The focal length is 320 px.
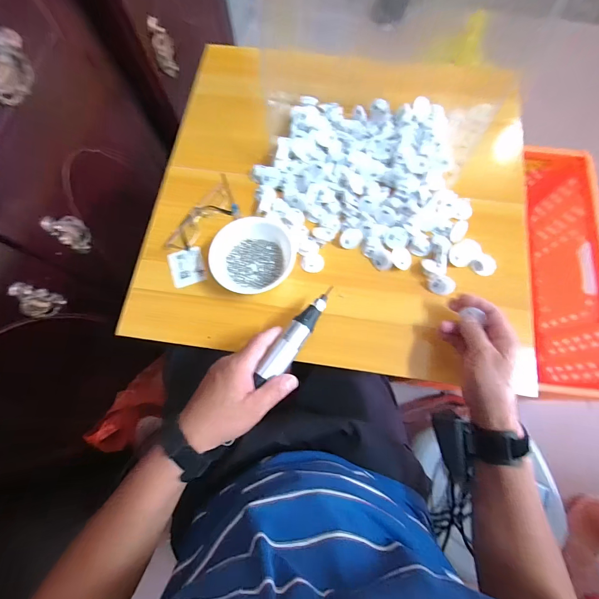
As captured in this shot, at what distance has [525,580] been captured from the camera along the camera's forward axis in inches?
12.54

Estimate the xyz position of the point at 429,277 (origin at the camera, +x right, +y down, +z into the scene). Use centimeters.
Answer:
(19.2, -3.3, 47.2)

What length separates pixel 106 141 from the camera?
0.526 metres

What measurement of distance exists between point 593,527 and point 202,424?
1.106 metres

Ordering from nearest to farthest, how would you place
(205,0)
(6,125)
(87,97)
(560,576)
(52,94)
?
1. (560,576)
2. (6,125)
3. (52,94)
4. (87,97)
5. (205,0)

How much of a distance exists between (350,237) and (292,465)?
332mm

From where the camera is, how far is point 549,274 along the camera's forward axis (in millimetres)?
887

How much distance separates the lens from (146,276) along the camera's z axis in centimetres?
48.8

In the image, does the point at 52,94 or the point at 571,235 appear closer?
the point at 52,94

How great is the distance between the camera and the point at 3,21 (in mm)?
341

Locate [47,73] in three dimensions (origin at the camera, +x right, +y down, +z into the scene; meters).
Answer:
(-0.316, -0.283, 0.400)

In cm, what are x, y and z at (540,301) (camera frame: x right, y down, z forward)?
(69.9, 0.6, 92.7)

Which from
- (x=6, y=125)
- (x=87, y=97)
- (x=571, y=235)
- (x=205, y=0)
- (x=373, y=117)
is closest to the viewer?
(x=6, y=125)

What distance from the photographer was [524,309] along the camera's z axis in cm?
46.7

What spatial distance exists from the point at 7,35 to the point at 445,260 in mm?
585

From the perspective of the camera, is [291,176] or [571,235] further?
[571,235]

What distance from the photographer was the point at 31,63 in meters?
0.379

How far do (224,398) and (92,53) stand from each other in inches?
20.29

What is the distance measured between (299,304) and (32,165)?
393 millimetres

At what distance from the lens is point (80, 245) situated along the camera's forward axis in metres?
0.506

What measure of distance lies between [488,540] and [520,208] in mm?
461

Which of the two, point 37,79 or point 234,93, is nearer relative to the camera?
point 37,79

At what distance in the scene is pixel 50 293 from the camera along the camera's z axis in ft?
1.553
